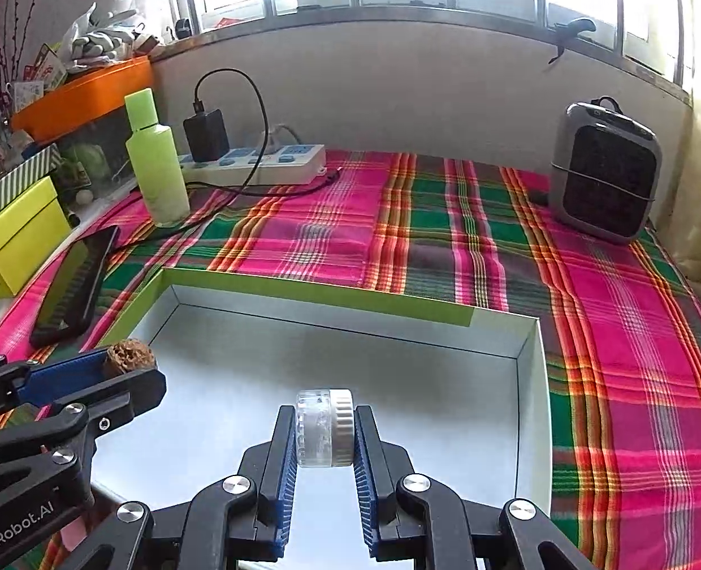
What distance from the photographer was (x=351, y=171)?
16.01 inches

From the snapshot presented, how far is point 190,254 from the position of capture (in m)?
0.286

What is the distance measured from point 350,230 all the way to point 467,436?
0.651 ft

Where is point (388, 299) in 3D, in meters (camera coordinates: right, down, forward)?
(0.020, 0.008, 0.186)

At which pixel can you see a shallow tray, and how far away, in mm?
(530, 403), 150 mm

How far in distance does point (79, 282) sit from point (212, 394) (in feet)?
0.679

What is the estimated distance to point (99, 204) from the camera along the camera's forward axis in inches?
17.41

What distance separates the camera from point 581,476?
130mm

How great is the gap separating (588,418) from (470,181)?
0.299 metres

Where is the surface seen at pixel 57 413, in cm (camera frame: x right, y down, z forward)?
(-10.0, 4.1, 8.2)

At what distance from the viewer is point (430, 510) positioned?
0.209ft

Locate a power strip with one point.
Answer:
[267,165]

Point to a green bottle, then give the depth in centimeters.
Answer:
[154,160], 29.2 centimeters

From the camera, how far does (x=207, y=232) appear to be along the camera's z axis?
315 mm

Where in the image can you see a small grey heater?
(606, 177)

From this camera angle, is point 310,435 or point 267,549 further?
point 310,435

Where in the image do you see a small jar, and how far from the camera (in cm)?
[325, 429], 10.3 cm

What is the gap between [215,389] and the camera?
181 millimetres

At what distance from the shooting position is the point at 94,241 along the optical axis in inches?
12.09

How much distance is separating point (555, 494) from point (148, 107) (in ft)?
1.399

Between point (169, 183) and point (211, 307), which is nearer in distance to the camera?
point (211, 307)
